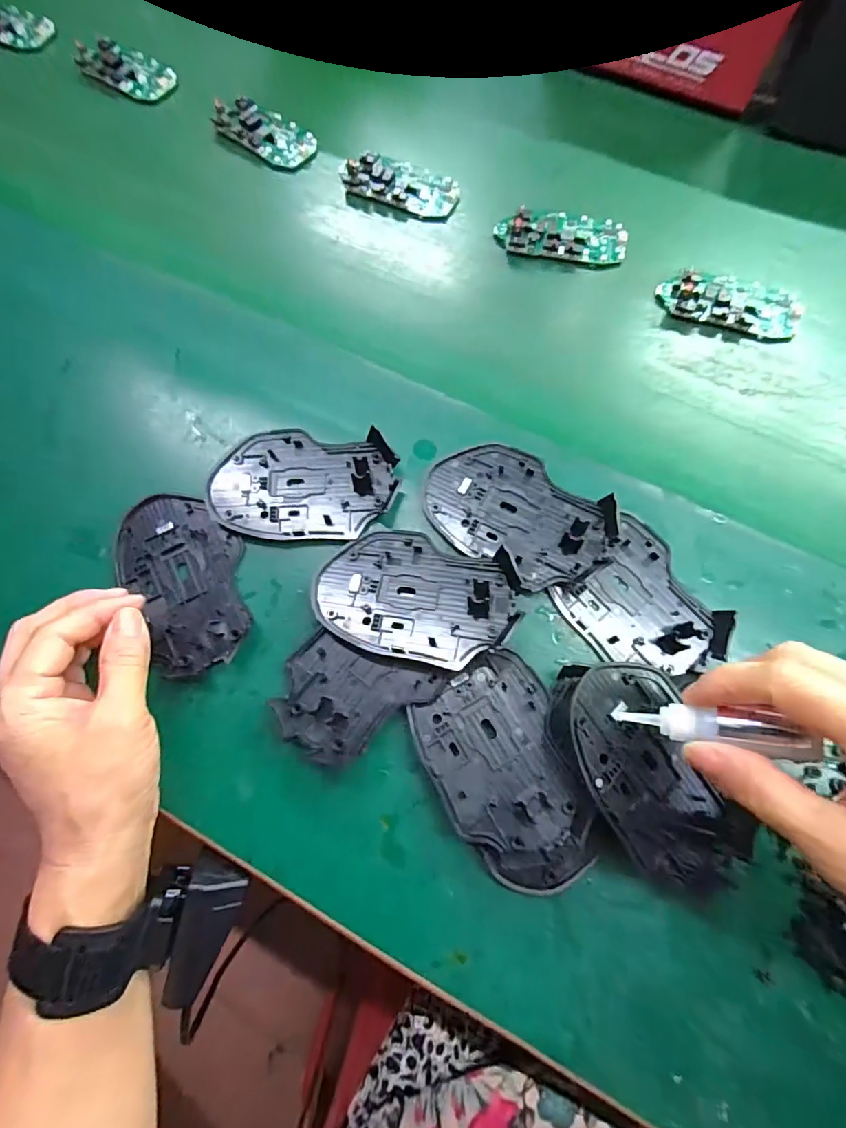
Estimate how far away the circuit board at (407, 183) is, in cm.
41.0
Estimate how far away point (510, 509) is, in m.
0.296
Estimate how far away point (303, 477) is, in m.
0.309
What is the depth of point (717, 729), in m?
0.222
